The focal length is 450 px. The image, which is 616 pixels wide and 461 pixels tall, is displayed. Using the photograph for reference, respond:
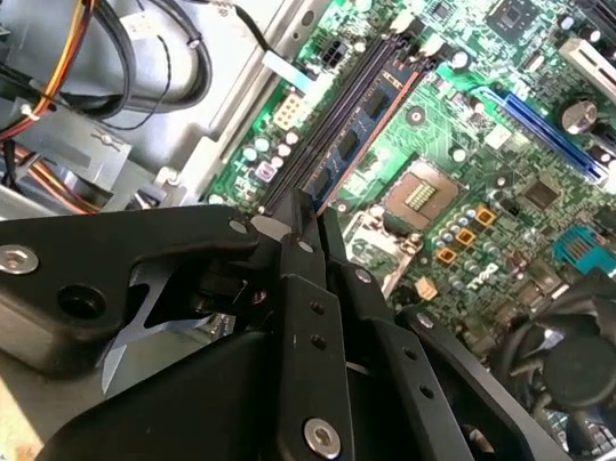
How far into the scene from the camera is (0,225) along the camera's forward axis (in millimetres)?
69

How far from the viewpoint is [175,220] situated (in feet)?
0.33

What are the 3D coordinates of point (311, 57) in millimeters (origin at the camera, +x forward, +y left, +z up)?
(260, -2, 100)

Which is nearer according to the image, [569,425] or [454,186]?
[569,425]

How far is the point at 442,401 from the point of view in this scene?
3.23 inches

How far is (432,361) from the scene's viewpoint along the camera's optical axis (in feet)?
0.35

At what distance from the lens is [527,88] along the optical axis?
27.5cm

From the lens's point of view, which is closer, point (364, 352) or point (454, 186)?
point (364, 352)

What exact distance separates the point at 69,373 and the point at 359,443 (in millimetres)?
46

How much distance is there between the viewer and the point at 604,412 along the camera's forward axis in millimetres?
233

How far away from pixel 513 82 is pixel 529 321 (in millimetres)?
151

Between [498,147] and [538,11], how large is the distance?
0.08m

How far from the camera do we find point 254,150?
0.28 m

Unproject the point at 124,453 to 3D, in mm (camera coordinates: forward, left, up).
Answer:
(54, 23, -28)

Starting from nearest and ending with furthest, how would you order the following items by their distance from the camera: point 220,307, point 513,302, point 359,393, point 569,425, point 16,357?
point 16,357
point 359,393
point 220,307
point 569,425
point 513,302

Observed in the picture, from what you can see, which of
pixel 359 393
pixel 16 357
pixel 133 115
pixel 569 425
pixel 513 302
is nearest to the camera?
pixel 16 357

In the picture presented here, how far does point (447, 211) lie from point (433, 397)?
0.806 feet

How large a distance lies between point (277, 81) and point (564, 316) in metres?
0.23

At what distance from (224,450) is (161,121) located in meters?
0.26

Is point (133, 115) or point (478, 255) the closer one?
point (133, 115)

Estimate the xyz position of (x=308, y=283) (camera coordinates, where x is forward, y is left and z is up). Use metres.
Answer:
(0.100, 0.000, -0.012)

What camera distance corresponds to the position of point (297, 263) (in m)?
0.12

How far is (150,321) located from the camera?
0.10 metres
